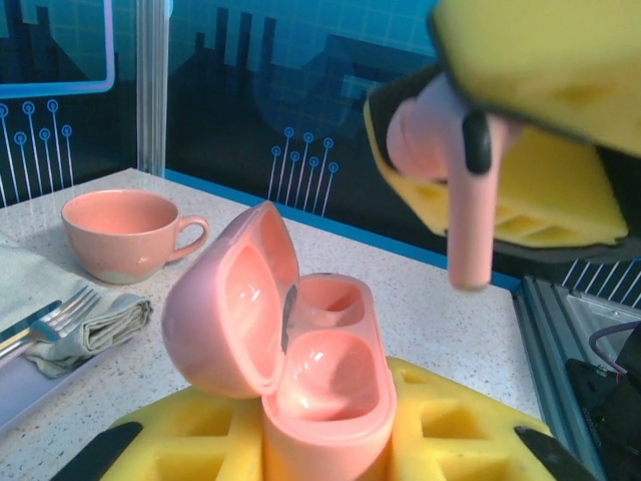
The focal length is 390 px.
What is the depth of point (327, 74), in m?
0.630
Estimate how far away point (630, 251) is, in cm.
8.9
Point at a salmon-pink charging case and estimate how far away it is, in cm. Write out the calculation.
Location: (254, 330)
Opposite edges: (208, 248), (381, 463)
Apparent size = sqrt((381 - 208)**2 + (463 - 248)**2) = 276 px
Physical size ~ 4.2 cm
Distance = focal length * physical size / apparent size = 390 * 4.2 / 276 = 5.9 cm
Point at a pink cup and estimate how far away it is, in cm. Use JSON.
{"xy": [110, 241], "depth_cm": 37.9}
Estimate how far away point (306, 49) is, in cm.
62.4
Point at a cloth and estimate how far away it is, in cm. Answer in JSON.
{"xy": [32, 281], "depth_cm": 37.6}
